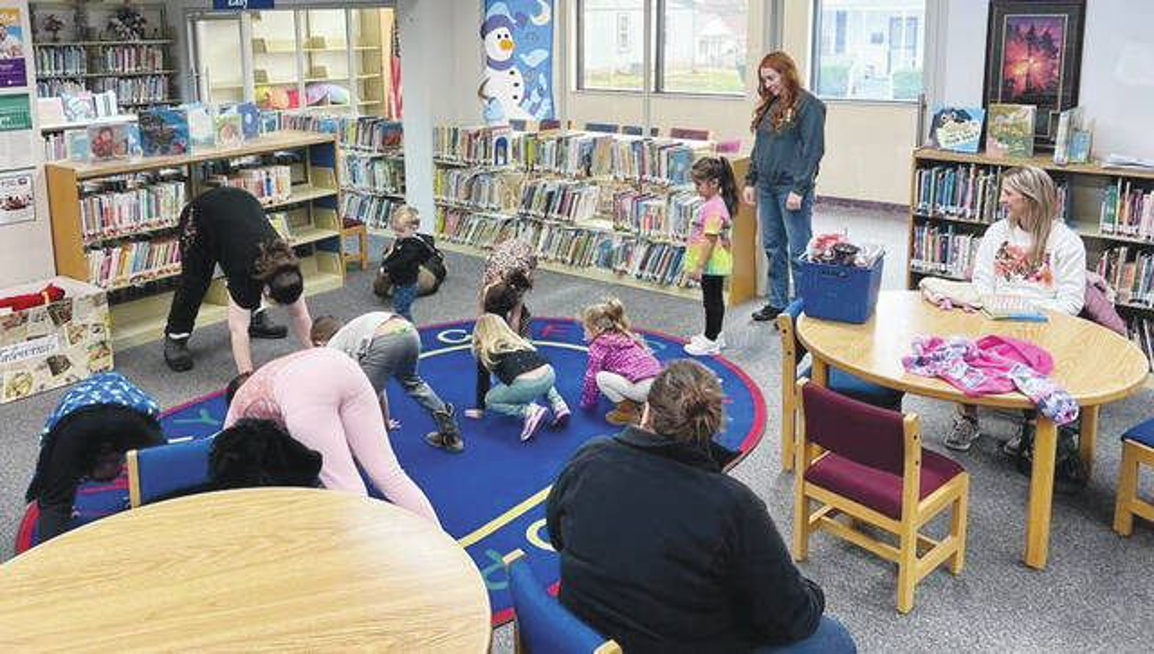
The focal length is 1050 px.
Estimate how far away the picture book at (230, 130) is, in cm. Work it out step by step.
Endpoints: (228, 110), (228, 144)
Real span ~ 24.5 cm
Apparent span = 144 - 110 = 34 px
Distance = focal length * real span / apparent span = 1050 * 24.5 / 34 = 756.6 cm
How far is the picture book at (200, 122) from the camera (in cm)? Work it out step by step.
Endpoints: (195, 102), (205, 146)
Real span ~ 31.3 cm
Apparent span = sqrt((205 - 195)**2 + (146 - 102)**2) = 45 px
Distance = focal length * real span / apparent span = 1050 * 31.3 / 45 = 730.3 cm
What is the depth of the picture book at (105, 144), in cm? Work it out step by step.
Endpoints: (89, 141), (128, 141)
Real span ~ 25.7 cm
Apparent span = 128 - 89 = 39 px
Distance = focal length * real span / apparent span = 1050 * 25.7 / 39 = 691.9 cm
